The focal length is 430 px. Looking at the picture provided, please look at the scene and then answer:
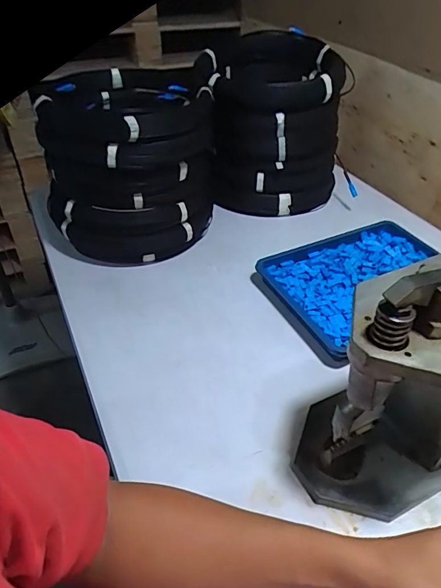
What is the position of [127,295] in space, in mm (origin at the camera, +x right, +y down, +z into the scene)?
(-156, 2, 724)

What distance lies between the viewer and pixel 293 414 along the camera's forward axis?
0.564m

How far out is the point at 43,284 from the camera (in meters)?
1.723

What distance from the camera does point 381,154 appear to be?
1.108 metres

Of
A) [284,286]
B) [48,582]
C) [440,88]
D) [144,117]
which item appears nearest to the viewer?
[48,582]

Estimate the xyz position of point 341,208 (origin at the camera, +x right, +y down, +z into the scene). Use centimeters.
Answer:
(26.6, -18.8, 95.1)

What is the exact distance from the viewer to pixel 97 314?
27.21 inches

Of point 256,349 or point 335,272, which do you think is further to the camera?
point 335,272

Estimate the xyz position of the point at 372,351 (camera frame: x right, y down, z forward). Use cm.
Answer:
(12.4, 4.7, 35.4)

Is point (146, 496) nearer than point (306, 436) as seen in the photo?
Yes

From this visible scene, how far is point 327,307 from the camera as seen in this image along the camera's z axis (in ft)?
2.271

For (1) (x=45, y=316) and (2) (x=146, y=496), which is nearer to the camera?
(2) (x=146, y=496)

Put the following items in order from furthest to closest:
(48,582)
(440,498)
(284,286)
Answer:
(284,286) > (440,498) > (48,582)

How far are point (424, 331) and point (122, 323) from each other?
452mm

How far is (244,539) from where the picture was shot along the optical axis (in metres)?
0.371

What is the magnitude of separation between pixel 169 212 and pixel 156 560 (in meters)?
0.508

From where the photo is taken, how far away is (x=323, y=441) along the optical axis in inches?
19.86

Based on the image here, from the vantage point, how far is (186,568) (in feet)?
1.210

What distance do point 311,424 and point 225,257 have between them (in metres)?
0.372

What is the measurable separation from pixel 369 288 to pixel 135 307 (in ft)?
1.326

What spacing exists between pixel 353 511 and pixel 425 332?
0.753ft

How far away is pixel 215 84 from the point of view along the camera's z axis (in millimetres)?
749
